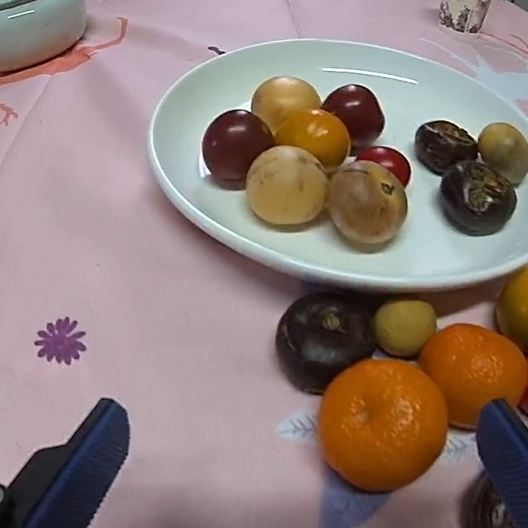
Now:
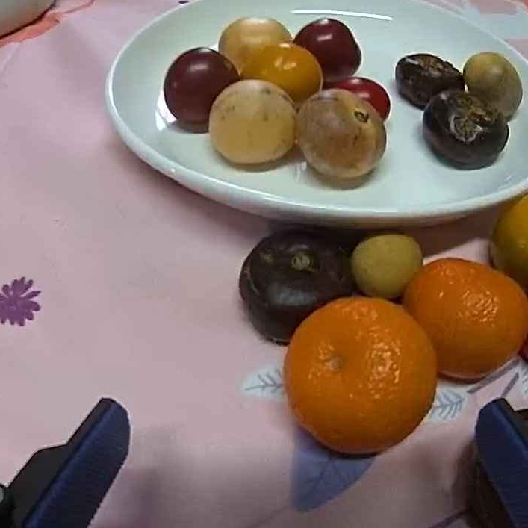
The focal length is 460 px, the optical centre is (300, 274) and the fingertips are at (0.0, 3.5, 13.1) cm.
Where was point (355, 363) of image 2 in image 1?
[381, 416]
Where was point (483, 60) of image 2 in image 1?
[497, 131]
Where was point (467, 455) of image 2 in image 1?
[470, 495]
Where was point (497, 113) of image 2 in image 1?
[507, 183]
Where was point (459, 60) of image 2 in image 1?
[474, 128]
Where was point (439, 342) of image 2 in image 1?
[450, 398]
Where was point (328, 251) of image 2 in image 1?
[355, 314]
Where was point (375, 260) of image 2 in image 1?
[396, 324]
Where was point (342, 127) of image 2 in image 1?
[370, 199]
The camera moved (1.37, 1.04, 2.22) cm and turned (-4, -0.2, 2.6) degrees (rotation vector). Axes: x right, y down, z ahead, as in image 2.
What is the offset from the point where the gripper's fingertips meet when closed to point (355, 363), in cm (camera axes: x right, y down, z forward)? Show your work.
Same point in image 1: (381, 416)
Lens distortion: too large to triangulate
Depth ≈ 12.1 cm
Right of the camera = (x - centre x) · depth / focal length = (355 - 300) · 12.1 / 460 = 1.4 cm
Down from the camera = (y - centre y) · depth / focal length = (363 - 274) · 12.1 / 460 = 2.3 cm
Offset = (right, down, depth) - fingertips = (1.4, 2.3, 12.1) - (0.0, 3.5, 13.1) = (1.4, -1.2, -1.0) cm
Would closing now pinch that exact spot? maybe
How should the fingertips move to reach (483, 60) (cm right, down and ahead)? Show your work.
Same point in image 1: (497, 131)
Lens distortion: too large to triangulate
Depth ≈ 22.5 cm
Right of the camera ≈ 10.3 cm
Down from the camera ≈ -12.1 cm
Offset = (right, down, depth) - fingertips = (10.3, -12.1, 22.5) - (0.0, 3.5, 13.1) = (10.3, -15.6, 9.4) cm
Would closing now pinch that exact spot? no
